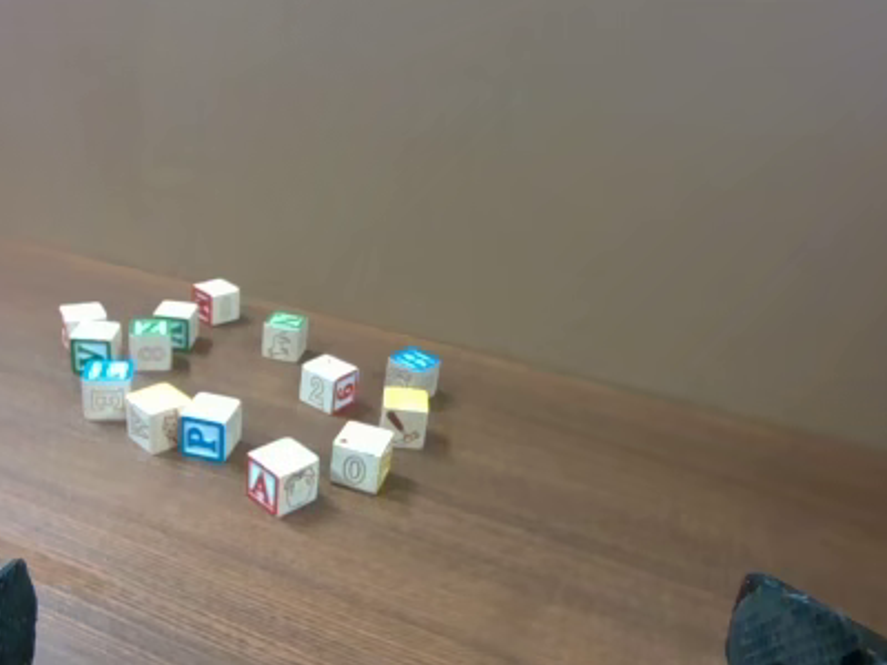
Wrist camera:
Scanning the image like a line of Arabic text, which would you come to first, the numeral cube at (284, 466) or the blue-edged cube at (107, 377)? The numeral cube.
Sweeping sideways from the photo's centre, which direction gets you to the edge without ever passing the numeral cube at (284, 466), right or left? Right.
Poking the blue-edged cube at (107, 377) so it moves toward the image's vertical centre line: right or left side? Left.
